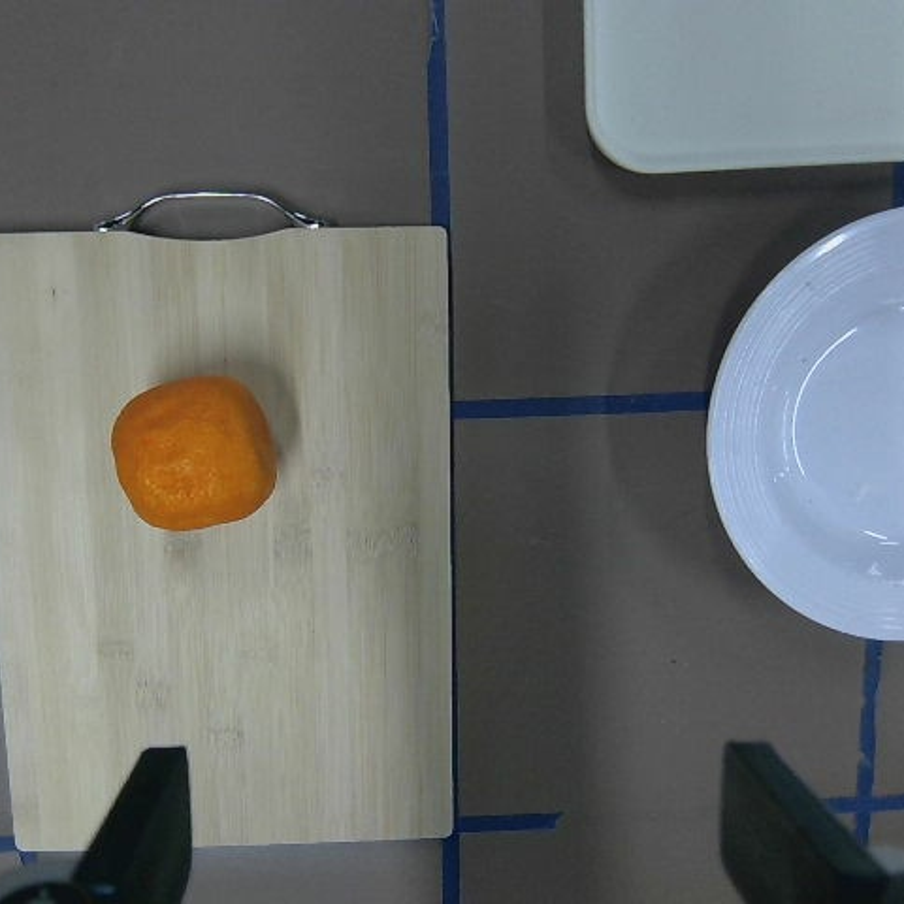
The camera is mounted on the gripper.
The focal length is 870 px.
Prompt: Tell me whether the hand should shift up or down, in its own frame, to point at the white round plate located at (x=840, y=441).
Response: Up.

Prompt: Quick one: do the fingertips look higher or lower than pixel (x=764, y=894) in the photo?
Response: Higher.

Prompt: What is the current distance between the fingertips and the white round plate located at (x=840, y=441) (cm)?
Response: 38.3 cm.

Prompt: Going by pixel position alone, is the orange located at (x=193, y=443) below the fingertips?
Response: No.

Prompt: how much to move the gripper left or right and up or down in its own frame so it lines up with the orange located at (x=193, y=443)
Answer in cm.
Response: Left: 9.7 cm; up: 3.8 cm.

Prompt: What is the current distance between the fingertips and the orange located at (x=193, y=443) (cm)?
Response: 26.1 cm.

